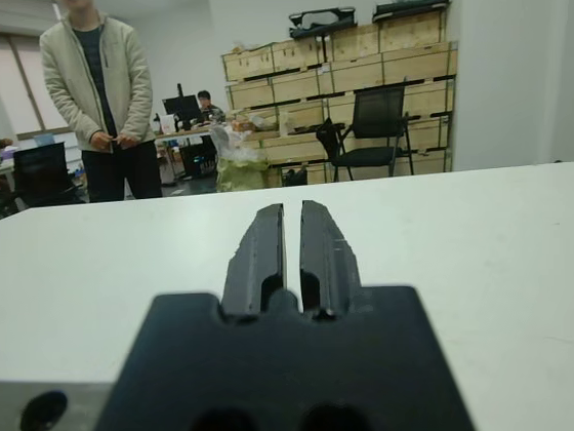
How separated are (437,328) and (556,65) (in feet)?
9.709

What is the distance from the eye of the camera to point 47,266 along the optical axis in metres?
0.412

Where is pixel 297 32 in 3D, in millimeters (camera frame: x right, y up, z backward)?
(103, 1731, -2905)

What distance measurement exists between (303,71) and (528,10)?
1.794 metres

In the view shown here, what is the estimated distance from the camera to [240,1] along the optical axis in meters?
3.159

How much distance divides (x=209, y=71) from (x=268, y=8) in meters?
1.245

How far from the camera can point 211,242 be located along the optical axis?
40.0 cm

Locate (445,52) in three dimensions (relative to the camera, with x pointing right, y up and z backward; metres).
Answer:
(1.310, 1.344, -2.506)

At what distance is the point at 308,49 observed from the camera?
2.959 m

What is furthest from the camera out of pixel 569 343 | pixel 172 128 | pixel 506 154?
pixel 172 128

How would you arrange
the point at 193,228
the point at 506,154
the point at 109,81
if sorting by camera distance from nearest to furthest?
1. the point at 193,228
2. the point at 109,81
3. the point at 506,154

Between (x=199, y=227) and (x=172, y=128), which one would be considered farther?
(x=172, y=128)

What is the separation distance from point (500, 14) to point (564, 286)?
2.802 m

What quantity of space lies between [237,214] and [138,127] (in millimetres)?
1152

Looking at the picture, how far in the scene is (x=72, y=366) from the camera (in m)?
0.224

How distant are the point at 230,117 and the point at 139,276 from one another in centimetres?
326.7

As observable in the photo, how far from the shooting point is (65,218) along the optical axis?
0.639 meters

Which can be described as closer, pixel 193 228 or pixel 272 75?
pixel 193 228

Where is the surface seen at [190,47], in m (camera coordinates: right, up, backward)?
(-1.251, 2.167, -3.991)

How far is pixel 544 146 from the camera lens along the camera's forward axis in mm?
2363

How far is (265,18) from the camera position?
315.7 centimetres

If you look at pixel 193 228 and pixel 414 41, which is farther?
pixel 414 41

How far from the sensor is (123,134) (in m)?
1.374
